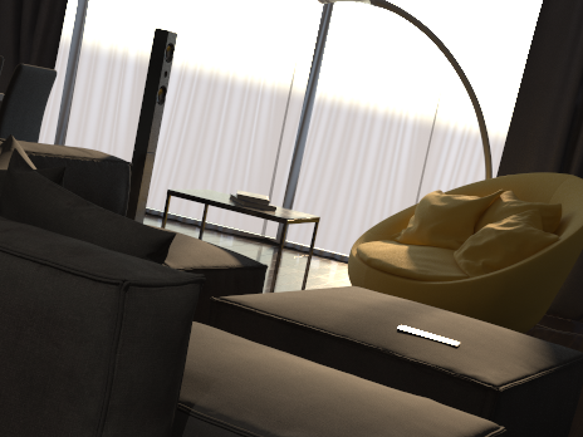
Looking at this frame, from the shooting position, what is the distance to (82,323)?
6.93ft

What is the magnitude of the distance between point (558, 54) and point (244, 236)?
269 centimetres

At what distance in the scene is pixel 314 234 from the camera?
5346mm

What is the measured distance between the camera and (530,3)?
784 cm

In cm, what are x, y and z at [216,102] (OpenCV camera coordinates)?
(-55, -87, 845)

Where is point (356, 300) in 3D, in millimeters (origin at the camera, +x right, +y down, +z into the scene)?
(229, 291, 3886)

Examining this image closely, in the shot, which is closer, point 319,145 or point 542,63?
point 542,63

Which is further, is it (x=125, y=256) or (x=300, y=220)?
(x=300, y=220)

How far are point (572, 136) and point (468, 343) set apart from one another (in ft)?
14.0

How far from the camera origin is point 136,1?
335 inches

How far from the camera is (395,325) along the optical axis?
361cm

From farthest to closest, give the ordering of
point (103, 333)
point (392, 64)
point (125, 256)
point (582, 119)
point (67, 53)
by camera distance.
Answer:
1. point (67, 53)
2. point (392, 64)
3. point (582, 119)
4. point (125, 256)
5. point (103, 333)

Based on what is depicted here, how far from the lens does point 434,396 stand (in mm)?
3283

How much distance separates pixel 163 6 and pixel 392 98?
1.87 meters

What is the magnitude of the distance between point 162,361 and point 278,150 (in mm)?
6196

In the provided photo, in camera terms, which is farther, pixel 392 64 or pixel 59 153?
pixel 392 64

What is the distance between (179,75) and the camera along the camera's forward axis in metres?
8.53

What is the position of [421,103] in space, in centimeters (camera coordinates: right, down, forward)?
(94, -83, 804)

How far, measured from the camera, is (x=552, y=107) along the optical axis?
24.5 feet

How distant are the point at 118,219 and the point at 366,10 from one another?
582 centimetres

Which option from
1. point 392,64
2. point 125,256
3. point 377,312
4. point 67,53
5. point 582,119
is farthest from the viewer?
point 67,53

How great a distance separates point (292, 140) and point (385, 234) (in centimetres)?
203

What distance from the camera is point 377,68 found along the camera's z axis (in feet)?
26.7
